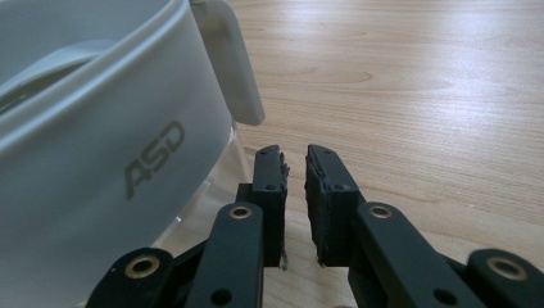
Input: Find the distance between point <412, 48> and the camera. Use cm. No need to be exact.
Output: 21 cm
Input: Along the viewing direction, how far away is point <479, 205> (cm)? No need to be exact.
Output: 12 cm
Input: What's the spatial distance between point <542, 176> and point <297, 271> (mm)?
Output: 118 mm
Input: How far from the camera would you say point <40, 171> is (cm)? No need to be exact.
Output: 6 cm
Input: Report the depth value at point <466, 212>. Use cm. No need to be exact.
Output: 12 cm
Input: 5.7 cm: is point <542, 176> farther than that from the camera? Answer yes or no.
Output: yes
